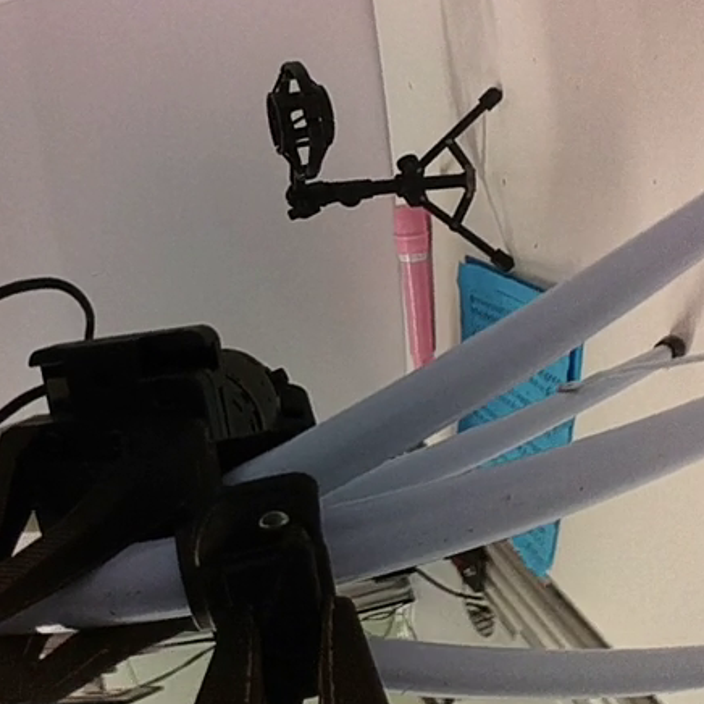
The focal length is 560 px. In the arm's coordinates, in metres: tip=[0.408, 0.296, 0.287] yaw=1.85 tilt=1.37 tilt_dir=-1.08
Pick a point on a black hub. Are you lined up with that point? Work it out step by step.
Black hub: at (267, 577)
Spot straight below the gripper: (295, 627)
Gap right in the picture ≈ -0.006 m
Gap up in the picture ≈ 0.010 m
Picture right, in the arm's axes = (cos(yaw), sin(yaw)) = (cos(1.85), sin(1.85)) = (-0.276, 0.961)
Picture up, in the arm's axes = (-sin(yaw), cos(yaw)) = (-0.961, -0.276)
Move = gap right × picture right + gap up × picture up = -0.006 × (-0.276, 0.961) + 0.010 × (-0.961, -0.276) = (-0.008, -0.009) m
Goal = tip + move = (0.408, 0.296) + (-0.008, -0.009) = (0.400, 0.287) m
Distance to move = √((-0.008)² + (-0.009)²) = 0.012 m
Lined up (within 0.02 m)? 0.012 < 0.02, so yes
